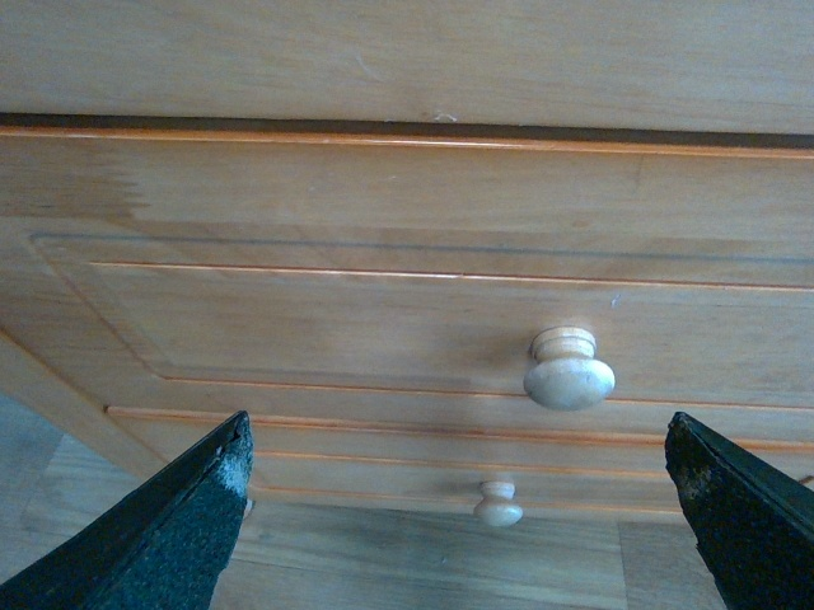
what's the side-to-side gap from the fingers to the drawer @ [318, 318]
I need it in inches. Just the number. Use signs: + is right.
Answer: -1.3
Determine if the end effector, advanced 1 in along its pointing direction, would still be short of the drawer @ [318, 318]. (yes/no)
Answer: Yes.
